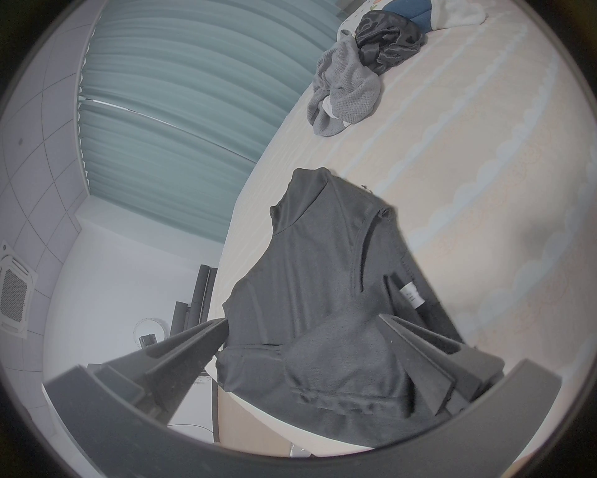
Question: What's the distance from my viewpoint to the point at (181, 326)?
Answer: Its depth is about 169.1 cm.

Question: Give me the depth of the point at (213, 260).
Answer: Looks like 239.6 cm.

Question: I wonder if the point at (324, 352) is further away from the camera than the point at (178, 236). True or false?
Answer: false

Question: Which one is deeper in the image, the point at (299, 151) or the point at (371, 266)?
Answer: It would be the point at (299, 151).

Question: How far from the camera would you say the point at (440, 166) is?
Answer: The point at (440, 166) sits about 11.1 cm away.

